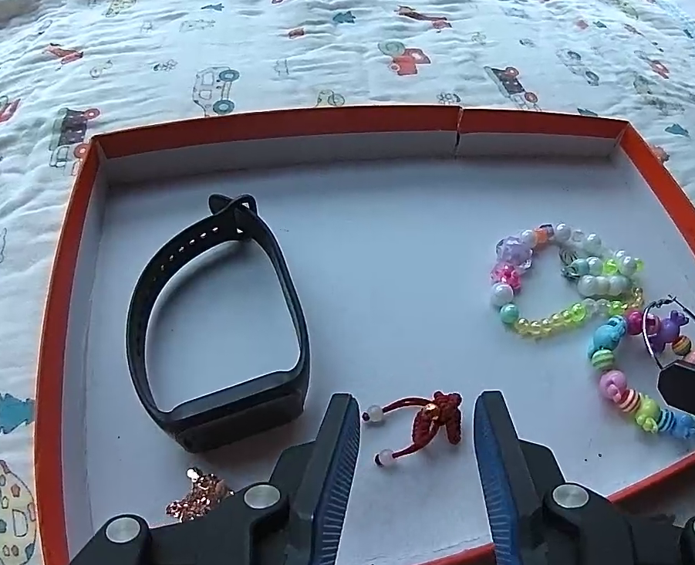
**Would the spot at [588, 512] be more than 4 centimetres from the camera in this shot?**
Yes.

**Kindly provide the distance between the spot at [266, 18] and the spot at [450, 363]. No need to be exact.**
Roughly 29 centimetres.

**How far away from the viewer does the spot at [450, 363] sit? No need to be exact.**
Roughly 18 centimetres.

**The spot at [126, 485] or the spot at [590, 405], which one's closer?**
The spot at [126, 485].

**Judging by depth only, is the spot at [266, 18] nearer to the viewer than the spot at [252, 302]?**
No.

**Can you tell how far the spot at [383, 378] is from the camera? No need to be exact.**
Roughly 17 centimetres.

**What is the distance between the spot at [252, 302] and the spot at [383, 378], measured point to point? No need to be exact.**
Roughly 6 centimetres.

